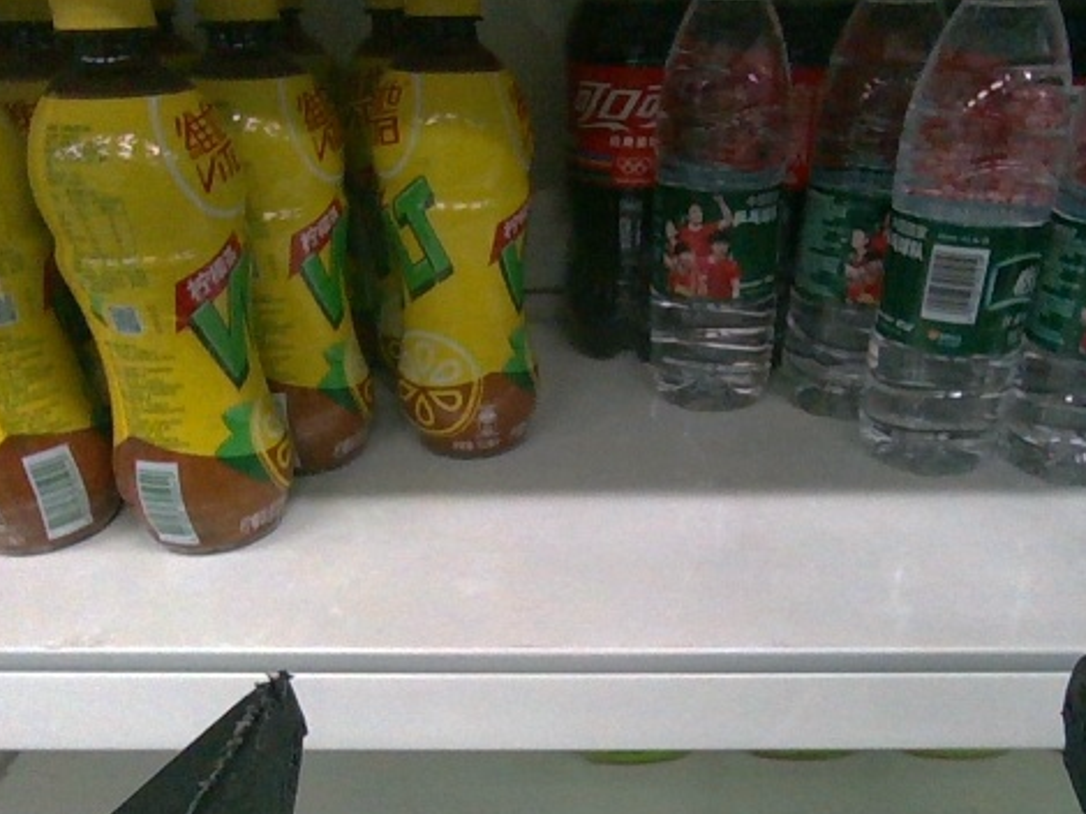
width (the green wrap label @ (960, 280)) ... 2.4 in.
camera range to the green wrap label @ (960, 280) ... 15.1 in.
